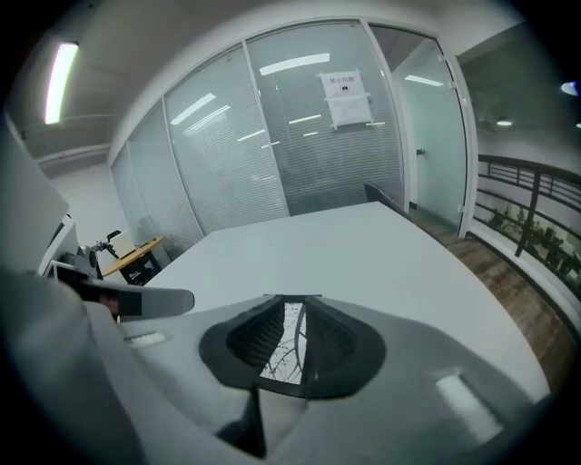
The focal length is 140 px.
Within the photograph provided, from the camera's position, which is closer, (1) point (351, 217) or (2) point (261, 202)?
(1) point (351, 217)

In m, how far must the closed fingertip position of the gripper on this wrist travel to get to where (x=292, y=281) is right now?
0.217

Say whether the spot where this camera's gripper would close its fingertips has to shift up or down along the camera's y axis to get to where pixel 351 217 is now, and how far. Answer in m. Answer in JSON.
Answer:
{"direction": "up", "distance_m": 0.103}

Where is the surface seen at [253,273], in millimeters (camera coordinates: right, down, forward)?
(-108, 125, 371)

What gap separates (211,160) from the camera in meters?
1.201

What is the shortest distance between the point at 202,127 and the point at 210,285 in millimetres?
1544

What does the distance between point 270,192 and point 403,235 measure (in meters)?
1.128

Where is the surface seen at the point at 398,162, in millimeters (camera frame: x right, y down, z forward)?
(965, -610, 984)

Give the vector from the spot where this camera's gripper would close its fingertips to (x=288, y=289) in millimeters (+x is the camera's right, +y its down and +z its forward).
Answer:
(-1, 80, 185)

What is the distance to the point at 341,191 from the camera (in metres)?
1.175

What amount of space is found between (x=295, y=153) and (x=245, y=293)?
44.88 inches

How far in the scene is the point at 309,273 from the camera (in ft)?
1.050

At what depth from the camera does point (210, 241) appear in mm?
724

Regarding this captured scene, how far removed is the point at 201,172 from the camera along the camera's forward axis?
1268mm

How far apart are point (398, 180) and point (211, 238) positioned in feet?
5.210

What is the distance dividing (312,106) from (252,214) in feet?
3.758

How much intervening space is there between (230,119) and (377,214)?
4.690 ft

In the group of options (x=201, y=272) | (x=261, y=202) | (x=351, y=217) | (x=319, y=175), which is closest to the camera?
(x=201, y=272)

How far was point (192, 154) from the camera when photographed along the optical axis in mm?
1195

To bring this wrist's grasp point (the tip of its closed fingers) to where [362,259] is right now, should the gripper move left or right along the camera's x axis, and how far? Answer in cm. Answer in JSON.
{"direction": "right", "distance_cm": 18.1}

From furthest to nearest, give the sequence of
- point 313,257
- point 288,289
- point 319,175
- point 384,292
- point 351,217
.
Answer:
point 319,175 → point 351,217 → point 313,257 → point 288,289 → point 384,292

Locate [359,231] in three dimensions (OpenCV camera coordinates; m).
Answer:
(0.227, 0.005, 0.433)

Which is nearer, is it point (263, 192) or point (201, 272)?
point (201, 272)

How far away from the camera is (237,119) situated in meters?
1.011

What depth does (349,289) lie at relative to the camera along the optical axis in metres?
0.249

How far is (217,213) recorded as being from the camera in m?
1.454
